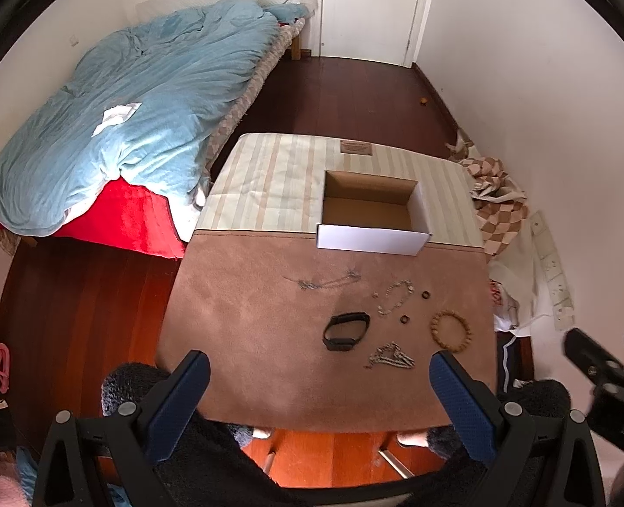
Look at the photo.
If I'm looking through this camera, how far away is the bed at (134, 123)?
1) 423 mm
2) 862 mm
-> 1
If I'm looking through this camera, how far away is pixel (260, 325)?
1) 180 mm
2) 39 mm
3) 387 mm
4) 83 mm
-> 3
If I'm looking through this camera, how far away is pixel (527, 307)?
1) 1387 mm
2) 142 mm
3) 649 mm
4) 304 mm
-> 3
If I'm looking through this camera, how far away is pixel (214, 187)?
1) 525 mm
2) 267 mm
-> 1
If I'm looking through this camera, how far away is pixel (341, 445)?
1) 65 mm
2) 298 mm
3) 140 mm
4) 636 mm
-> 4
